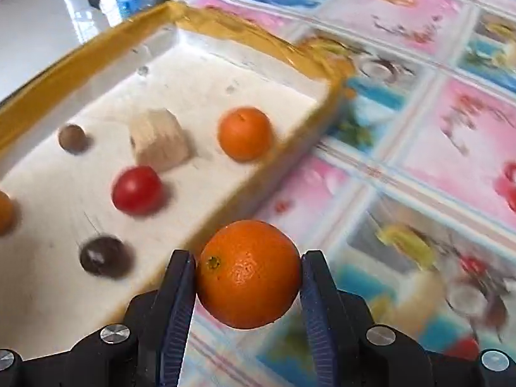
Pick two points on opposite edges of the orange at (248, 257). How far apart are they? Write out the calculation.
Actual size ≈ 3.5 cm
Edges: (247, 219), (250, 329)
Size in the image = √((250 - 247)² + (329 - 219)²) = 110 px
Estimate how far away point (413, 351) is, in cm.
6.6
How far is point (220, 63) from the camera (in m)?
0.33
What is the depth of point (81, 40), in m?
2.01
